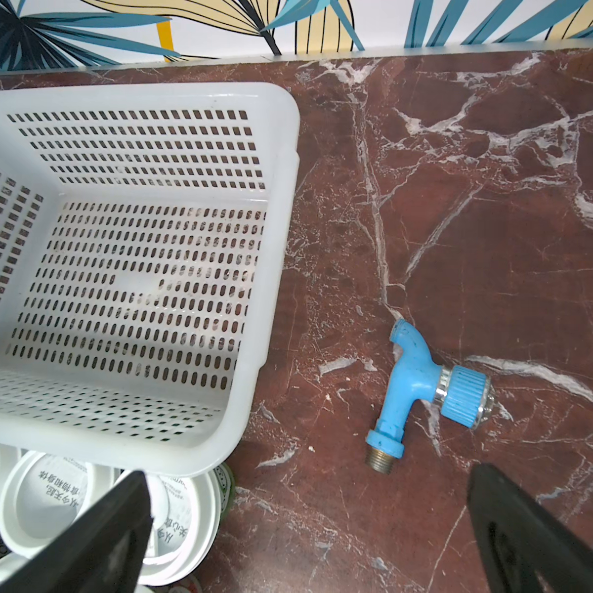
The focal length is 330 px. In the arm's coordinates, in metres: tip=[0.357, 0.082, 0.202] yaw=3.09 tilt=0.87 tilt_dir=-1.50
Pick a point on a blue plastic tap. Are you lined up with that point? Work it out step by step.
Blue plastic tap: pixel (455, 388)
Spot straight below the gripper: (342, 455)
Error right in the picture ≈ 0.084 m
Error up in the picture ≈ 0.043 m
Picture right, in the arm's axes = (cos(yaw), sin(yaw)) = (cos(3.09), sin(3.09)) = (-0.999, 0.052)
Picture up, in the arm's axes = (-sin(yaw), cos(yaw)) = (-0.052, -0.999)
Move = error right · picture right + error up · picture up = 0.084 · (-0.999, 0.052) + 0.043 · (-0.052, -0.999) = (-0.086, -0.039) m
New position = tip + move = (0.357, 0.082) + (-0.086, -0.039) = (0.271, 0.043) m
Length of the move = √((-0.086)² + (-0.039)²) = 0.094 m
Lined up (within 0.02 m)? 0.094 ≥ 0.02, so no
